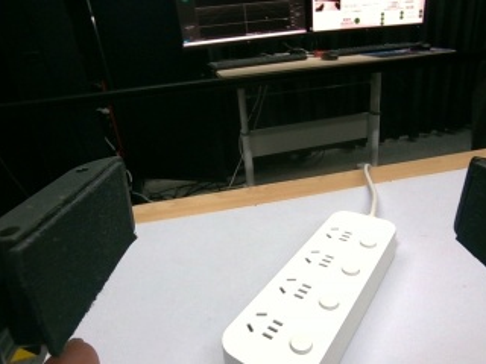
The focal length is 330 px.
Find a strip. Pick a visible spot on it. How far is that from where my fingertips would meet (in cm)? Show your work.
Where the fingertips would meet: at (298, 188), depth: about 11.2 cm
Strip: at (319, 293), depth: about 25.8 cm
Ahead = object depth - fingertip depth = 25.8 - 11.2 = 14.6 cm
Right of the fingertips: about 3.0 cm
Down from the fingertips: about 8.5 cm
Distance = sqrt(ahead^2 + right^2 + down^2) = sqrt(14.6^2 + 3.0^2 + 8.5^2) = 17.2 cm
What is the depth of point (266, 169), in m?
2.396
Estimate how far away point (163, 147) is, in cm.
214.2
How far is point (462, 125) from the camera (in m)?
2.776
